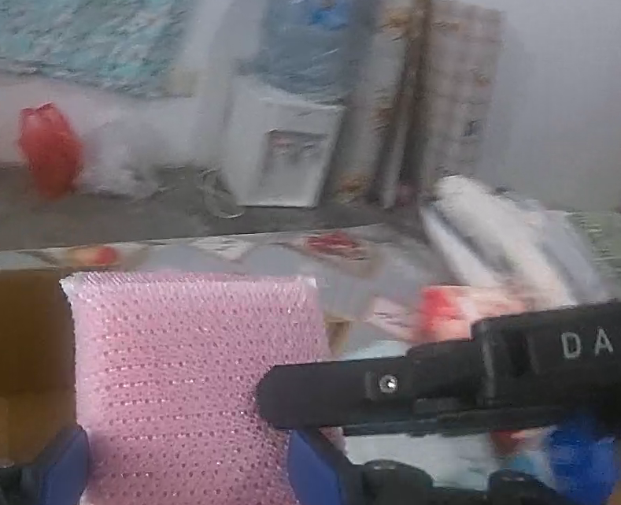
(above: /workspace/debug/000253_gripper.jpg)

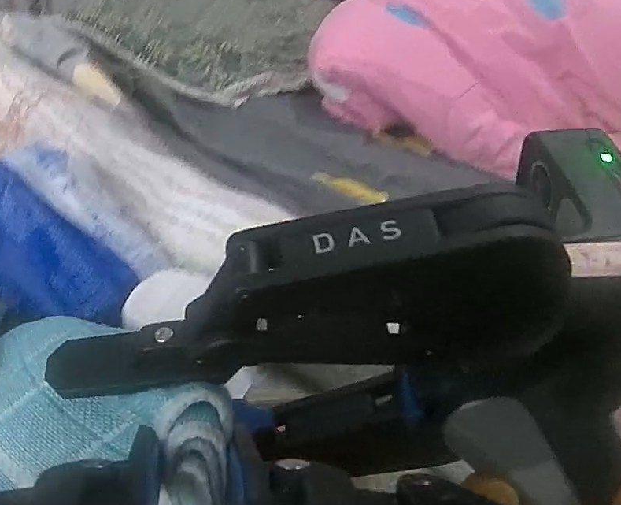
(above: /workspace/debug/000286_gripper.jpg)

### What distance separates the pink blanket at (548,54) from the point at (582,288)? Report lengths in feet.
1.9

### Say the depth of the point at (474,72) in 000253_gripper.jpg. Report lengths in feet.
6.1

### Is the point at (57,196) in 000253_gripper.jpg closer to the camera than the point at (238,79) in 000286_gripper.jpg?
no

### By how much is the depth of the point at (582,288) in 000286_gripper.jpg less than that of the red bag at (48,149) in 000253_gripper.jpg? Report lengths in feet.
4.8

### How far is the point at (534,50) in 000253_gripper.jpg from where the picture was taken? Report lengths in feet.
6.9

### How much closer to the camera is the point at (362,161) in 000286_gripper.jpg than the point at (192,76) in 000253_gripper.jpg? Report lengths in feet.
4.1

